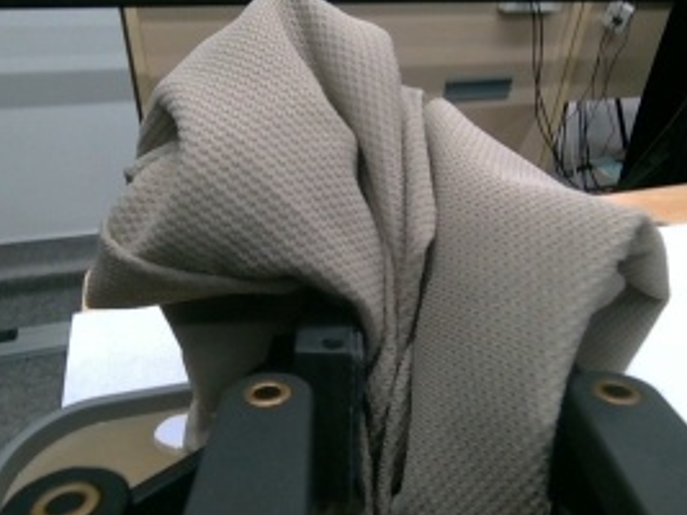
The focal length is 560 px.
Report the depth value at the spot at [60, 341]. Answer in meters.

1.288 meters

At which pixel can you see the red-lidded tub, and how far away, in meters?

I can't spot any red-lidded tub.

What's the distance to the cloth at pixel [384, 222] from the camera position in meters?

0.089 meters

How far back from the lens is the spot at [191, 343] in meters?

0.104 meters

